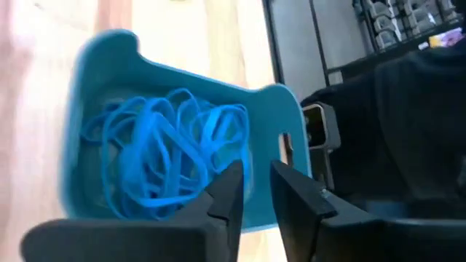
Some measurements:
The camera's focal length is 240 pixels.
Would a move to the left bring the gripper in line with the teal basket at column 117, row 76? True or false?
True
Along the line the hand is pointing, how far ahead of the fingertips does the teal basket lie? A rough figure will do.
0.05 m
Vertically, in the gripper's view, how far is the teal basket from the jaws' center line? A rough figure will do.
Up by 0.04 m
